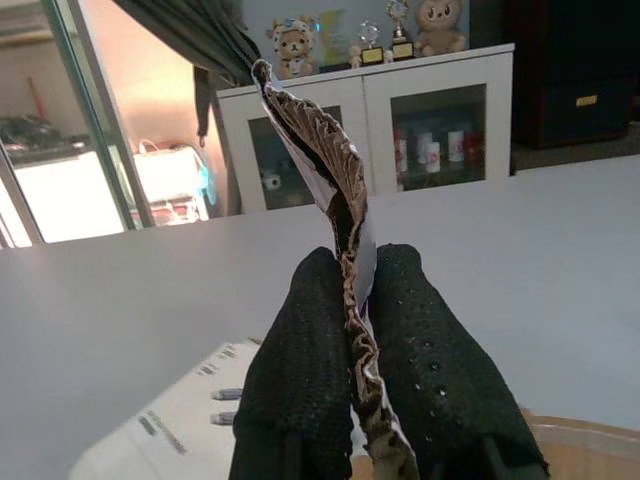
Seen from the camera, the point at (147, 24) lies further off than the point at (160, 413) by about 88.9 centimeters.
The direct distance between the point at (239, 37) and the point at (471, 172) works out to 73.5 centimeters.
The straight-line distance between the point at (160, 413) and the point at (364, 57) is 109.8 centimeters.
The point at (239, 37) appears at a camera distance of 112.7 centimeters.
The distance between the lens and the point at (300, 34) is 108.4 centimeters.
